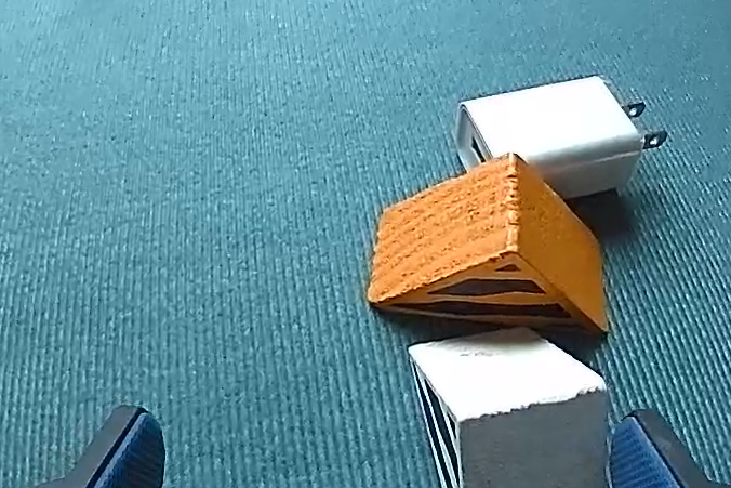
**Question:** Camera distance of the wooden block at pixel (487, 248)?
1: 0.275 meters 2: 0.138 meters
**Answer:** 2

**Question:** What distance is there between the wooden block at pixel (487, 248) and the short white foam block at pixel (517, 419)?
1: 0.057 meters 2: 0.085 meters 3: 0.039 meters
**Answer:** 3

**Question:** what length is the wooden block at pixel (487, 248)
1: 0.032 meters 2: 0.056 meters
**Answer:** 2

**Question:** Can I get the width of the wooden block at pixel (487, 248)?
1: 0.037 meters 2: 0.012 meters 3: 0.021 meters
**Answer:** 1

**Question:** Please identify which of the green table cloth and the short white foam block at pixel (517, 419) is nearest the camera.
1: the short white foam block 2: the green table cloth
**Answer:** 1

